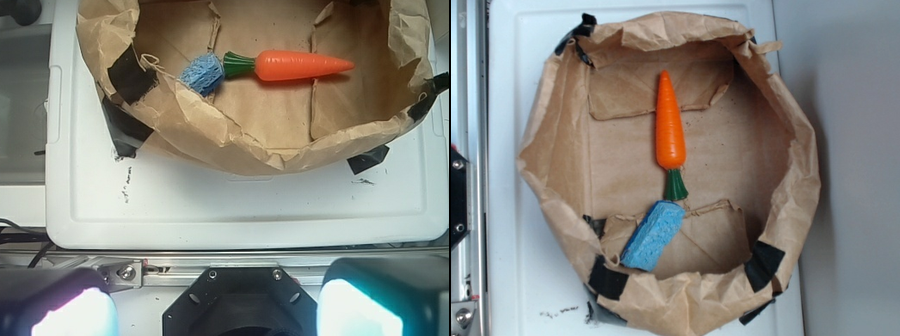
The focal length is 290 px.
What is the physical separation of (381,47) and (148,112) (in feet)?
0.806

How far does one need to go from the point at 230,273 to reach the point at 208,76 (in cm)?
18.1

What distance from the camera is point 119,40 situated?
0.556 feet

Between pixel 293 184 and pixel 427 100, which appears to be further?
pixel 293 184

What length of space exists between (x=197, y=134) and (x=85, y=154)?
0.546 ft

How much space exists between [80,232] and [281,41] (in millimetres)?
282

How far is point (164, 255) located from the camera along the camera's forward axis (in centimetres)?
27.1

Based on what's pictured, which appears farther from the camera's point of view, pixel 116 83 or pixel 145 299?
pixel 145 299

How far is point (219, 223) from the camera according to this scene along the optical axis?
275 millimetres

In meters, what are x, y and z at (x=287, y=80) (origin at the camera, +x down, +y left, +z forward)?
(-0.089, -0.064, 0.293)

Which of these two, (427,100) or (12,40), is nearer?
(427,100)

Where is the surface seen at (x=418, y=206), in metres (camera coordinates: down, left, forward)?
(0.039, -0.197, 0.286)

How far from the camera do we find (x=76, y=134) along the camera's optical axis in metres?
0.280

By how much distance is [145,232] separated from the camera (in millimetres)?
271

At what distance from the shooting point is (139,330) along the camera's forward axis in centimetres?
26.5

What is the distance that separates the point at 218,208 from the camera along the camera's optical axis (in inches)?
10.91

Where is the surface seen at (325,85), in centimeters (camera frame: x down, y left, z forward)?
(-8.3, -10.1, 29.0)

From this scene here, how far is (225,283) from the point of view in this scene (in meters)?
0.258

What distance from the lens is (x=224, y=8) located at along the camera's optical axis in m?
0.296

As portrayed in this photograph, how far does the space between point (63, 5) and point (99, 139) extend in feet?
0.519

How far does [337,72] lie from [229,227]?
19.0 centimetres
